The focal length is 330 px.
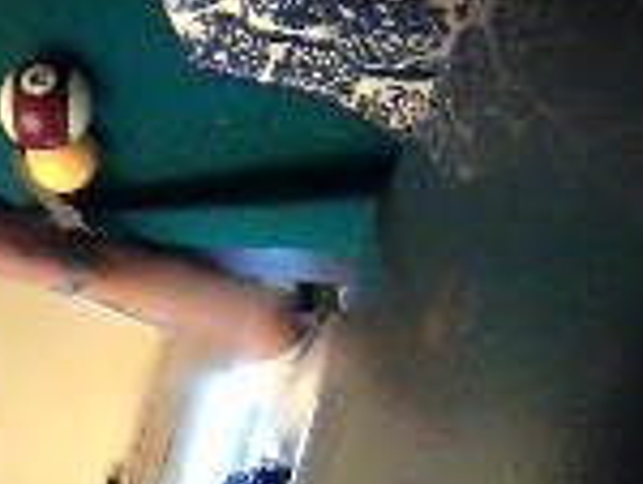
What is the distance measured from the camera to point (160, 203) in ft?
0.858

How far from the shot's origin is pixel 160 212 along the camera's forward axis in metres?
0.269

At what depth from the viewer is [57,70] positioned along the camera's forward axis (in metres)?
0.135

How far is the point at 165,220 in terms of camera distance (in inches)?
10.89

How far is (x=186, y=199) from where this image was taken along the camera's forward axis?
25.1 centimetres

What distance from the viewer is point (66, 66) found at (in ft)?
0.457
